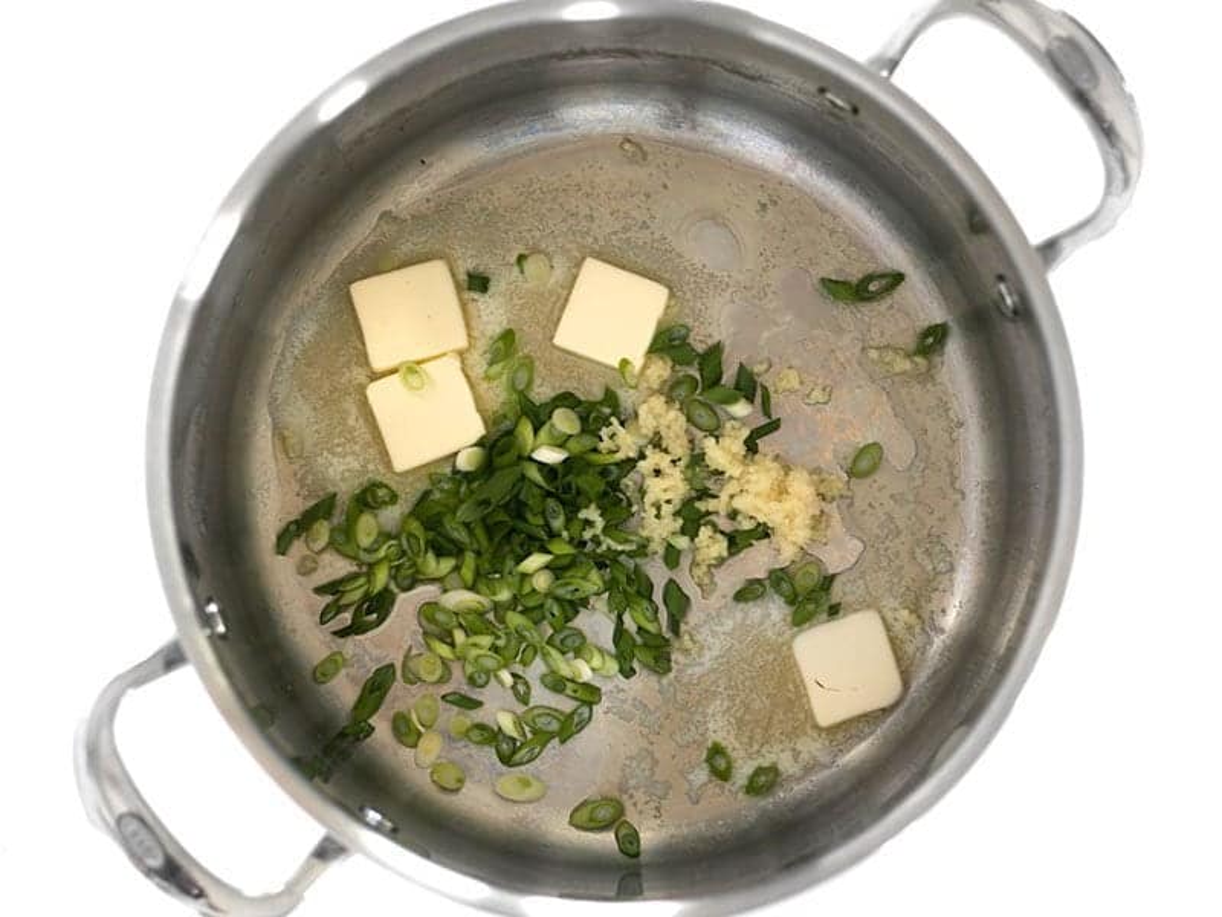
Depth to the butter pat seen at [410, 315], please. Give it in inches. 17.5
Along the viewing direction, how far away is the butter cube seen at [848, 668] (inches)? 17.7
please estimate depth for the surface at [784, 178]
Give it in inches. 18.3
How far from the camera would you say the surface at [158, 758] is (inches)? 17.5
